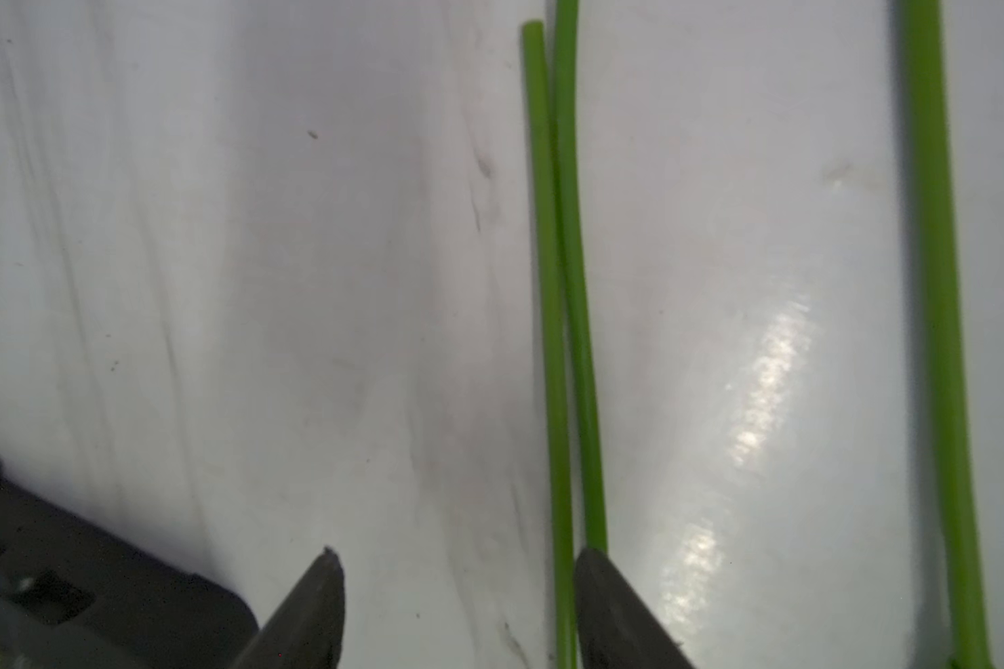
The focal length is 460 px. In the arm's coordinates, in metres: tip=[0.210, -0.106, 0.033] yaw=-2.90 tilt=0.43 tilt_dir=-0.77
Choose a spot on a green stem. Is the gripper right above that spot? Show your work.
Green stem: pixel (533, 30)
Where the gripper would land: (481, 512)
Gap right in the image ≈ 0.011 m
Gap up in the image ≈ 0.111 m
Image right, in the arm's axes = (cos(yaw), sin(yaw)) = (cos(-2.90), sin(-2.90)) = (-0.971, -0.239)
Image up, in the arm's axes = (-sin(yaw), cos(yaw)) = (0.239, -0.971)
Move = gap right × image right + gap up × image up = 0.011 × (-0.971, -0.239) + 0.111 × (0.239, -0.971) = (0.016, -0.110) m
Target = tip + move = (0.210, -0.106) + (0.016, -0.110) = (0.226, -0.216) m
Distance to move = √(0.016² + (-0.110)²) = 0.111 m
Lined up (within 0.02 m)? 0.111 ≥ 0.02, so no
